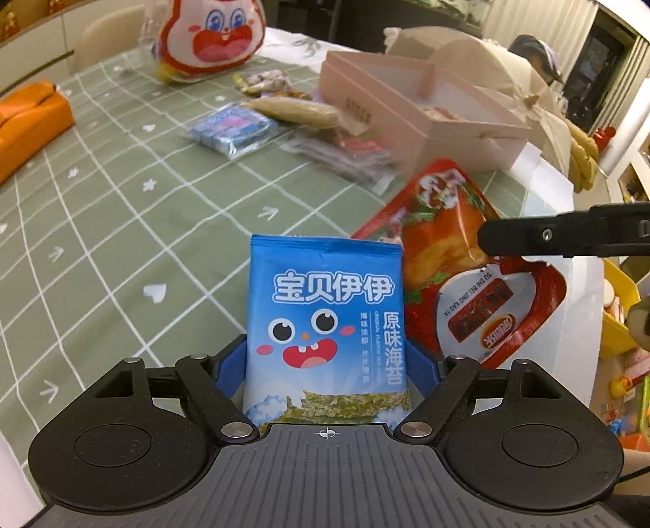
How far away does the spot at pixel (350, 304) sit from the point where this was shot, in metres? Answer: 0.147
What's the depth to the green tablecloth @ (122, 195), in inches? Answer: 8.2
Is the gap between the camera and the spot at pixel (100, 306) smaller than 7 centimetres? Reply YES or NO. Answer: NO.
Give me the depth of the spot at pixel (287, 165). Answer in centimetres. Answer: 25.5
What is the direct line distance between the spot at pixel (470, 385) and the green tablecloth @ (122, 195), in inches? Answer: 10.5
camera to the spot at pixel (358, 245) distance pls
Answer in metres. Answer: 0.163
